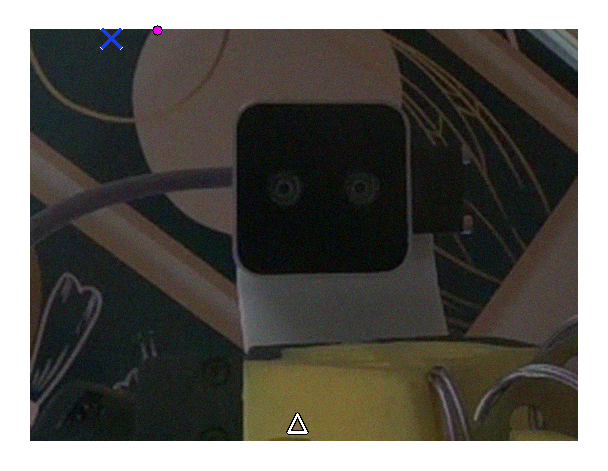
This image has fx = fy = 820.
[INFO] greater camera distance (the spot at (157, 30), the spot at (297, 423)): The spot at (157, 30)
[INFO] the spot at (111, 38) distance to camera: 76.3 cm
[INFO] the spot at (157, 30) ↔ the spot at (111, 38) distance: 4.1 cm
